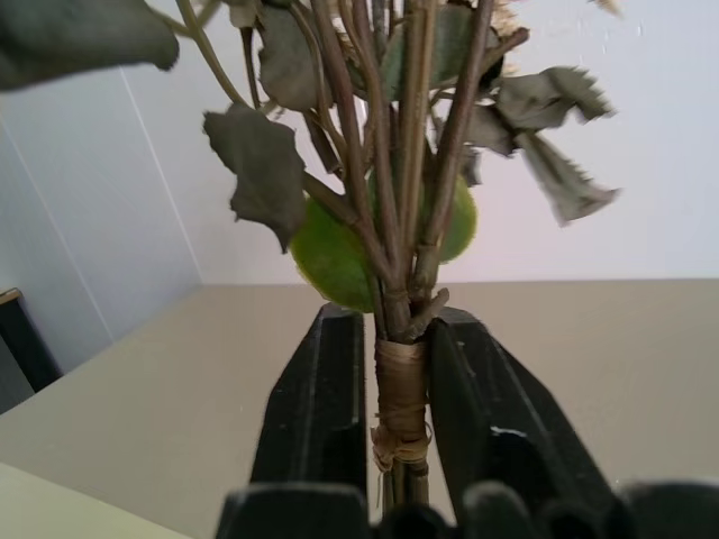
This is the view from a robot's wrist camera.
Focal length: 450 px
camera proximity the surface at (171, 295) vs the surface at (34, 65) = surface at (34, 65)
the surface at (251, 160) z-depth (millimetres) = 81
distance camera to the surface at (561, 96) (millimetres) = 106
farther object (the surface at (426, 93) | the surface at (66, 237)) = surface at (66, 237)
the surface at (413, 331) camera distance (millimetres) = 90
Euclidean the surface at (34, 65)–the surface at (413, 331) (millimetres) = 94
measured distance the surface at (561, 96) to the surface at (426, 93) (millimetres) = 45
